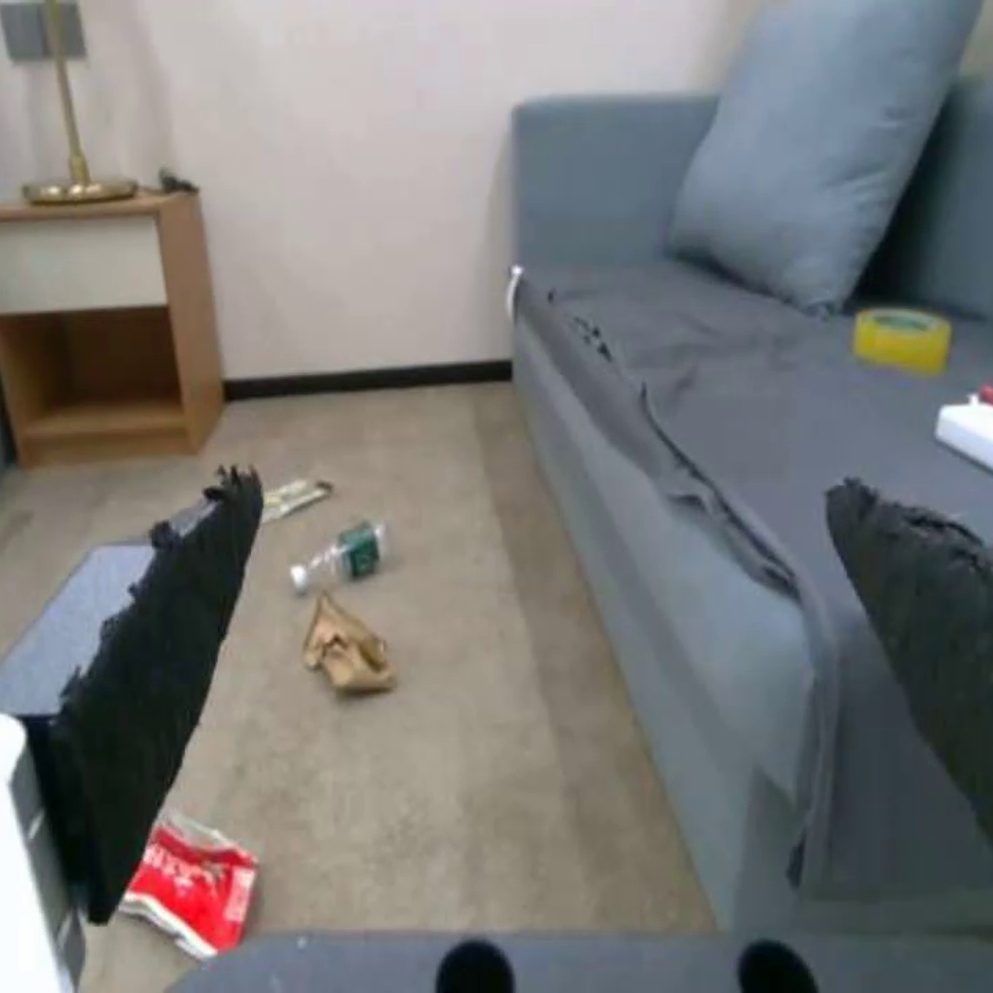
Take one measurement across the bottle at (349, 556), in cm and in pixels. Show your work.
Physical size ≈ 16.8 cm
Opposite edges: (294, 584), (386, 538)
Apparent size = √((386 - 294)² + (584 - 538)²) = 103 px
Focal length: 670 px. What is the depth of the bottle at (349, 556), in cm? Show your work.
Distance = focal length × physical size / apparent size = 670 × 16.8 / 103 = 109.3 cm
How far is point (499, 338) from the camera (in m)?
1.944
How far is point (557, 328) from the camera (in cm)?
117.4
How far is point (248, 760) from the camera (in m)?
0.849
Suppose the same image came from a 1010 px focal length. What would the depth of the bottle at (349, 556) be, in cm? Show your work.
Distance = focal length × physical size / apparent size = 1010 × 16.8 / 103 = 164.7 cm
